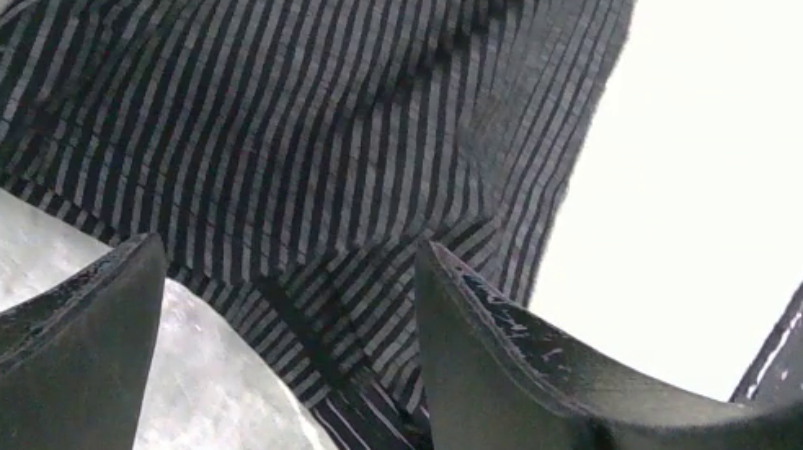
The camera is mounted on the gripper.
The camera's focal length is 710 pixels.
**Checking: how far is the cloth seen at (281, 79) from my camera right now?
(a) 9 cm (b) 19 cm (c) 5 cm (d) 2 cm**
(b) 19 cm

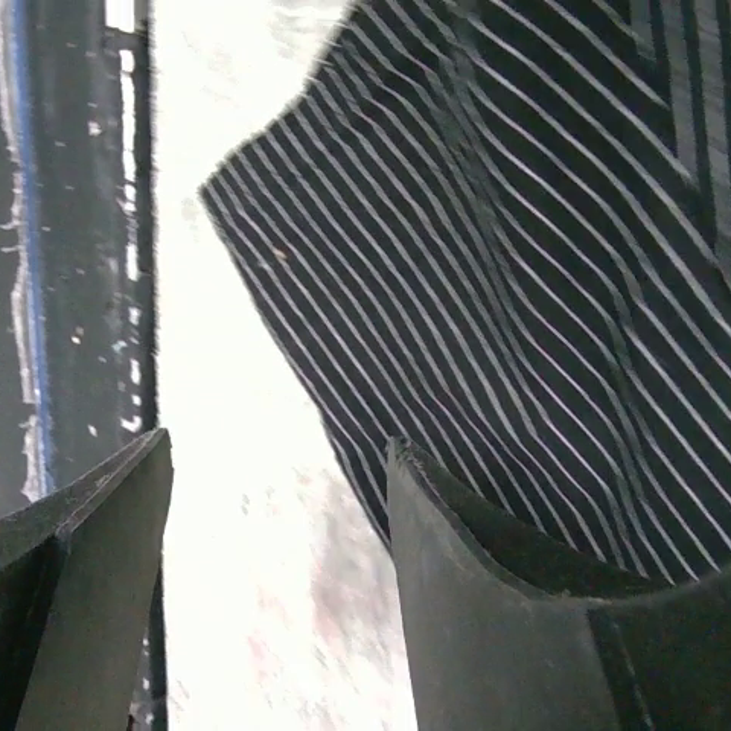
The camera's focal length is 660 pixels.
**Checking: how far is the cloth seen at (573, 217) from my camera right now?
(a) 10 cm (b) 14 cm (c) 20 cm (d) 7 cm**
(b) 14 cm

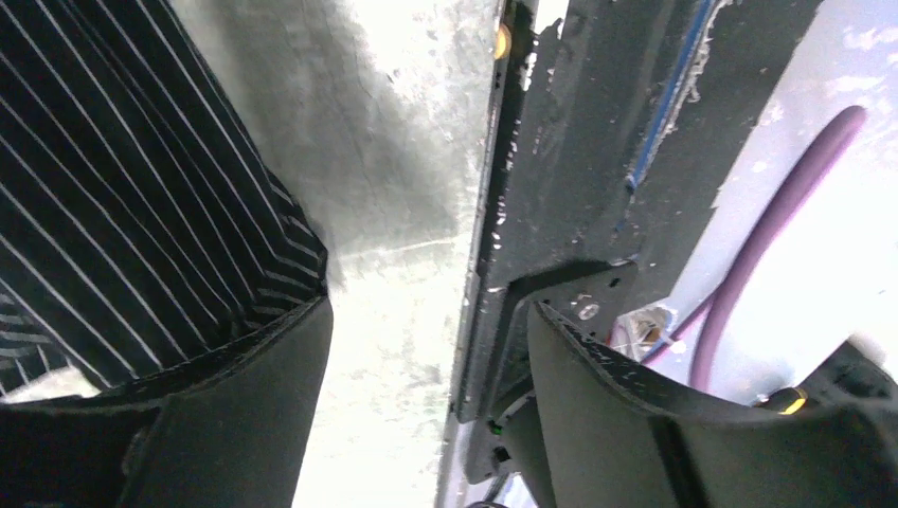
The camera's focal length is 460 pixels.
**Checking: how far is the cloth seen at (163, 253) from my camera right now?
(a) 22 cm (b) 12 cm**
(b) 12 cm

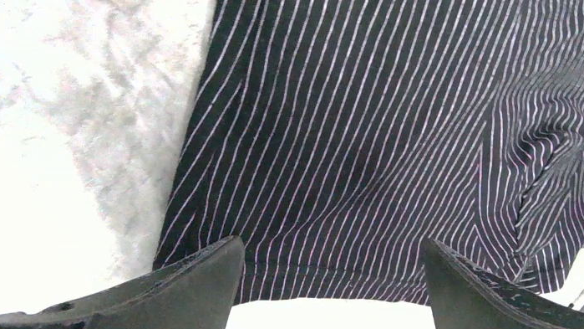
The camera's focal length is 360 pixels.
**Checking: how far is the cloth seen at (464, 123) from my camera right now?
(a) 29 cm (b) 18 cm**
(b) 18 cm

